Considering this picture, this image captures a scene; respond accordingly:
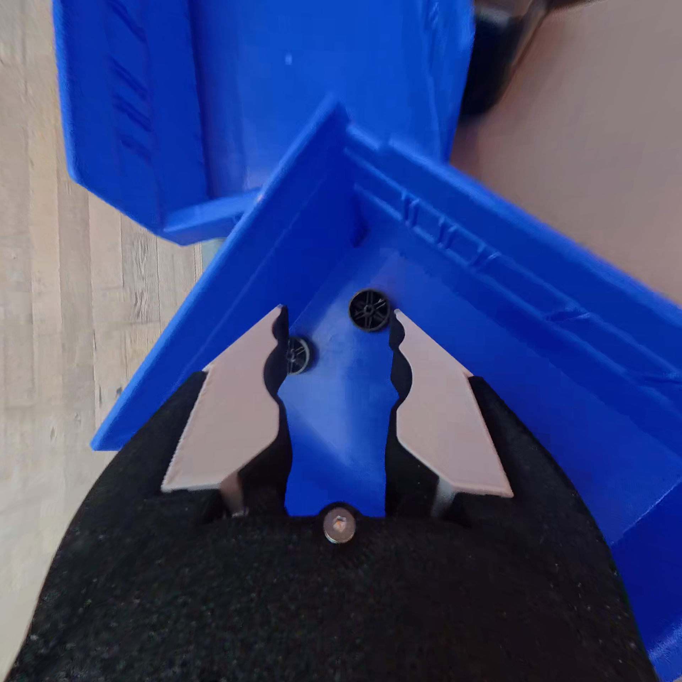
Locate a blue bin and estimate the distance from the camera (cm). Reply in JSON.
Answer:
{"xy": [516, 280], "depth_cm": 14.0}

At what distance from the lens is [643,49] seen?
18.4cm

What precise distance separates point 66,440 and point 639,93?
1.76 m

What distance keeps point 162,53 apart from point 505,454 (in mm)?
350

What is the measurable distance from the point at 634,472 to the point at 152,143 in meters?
0.40

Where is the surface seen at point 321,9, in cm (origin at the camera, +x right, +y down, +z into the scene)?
(-1.6, -26.6, 23.0)

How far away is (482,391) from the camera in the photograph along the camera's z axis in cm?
8.7

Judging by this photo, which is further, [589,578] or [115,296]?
[115,296]

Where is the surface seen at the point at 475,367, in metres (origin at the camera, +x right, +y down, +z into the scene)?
(0.096, 0.019, 0.205)

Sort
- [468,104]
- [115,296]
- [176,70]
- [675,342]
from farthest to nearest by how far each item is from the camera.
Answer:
1. [115,296]
2. [176,70]
3. [468,104]
4. [675,342]

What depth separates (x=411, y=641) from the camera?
1.56 inches

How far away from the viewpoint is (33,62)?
129.3cm

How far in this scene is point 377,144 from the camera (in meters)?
0.13

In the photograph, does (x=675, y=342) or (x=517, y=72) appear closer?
(x=675, y=342)

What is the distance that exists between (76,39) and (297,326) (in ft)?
0.70

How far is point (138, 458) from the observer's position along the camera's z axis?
6.7 centimetres

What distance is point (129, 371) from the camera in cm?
112.8

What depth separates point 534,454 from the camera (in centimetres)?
6.9
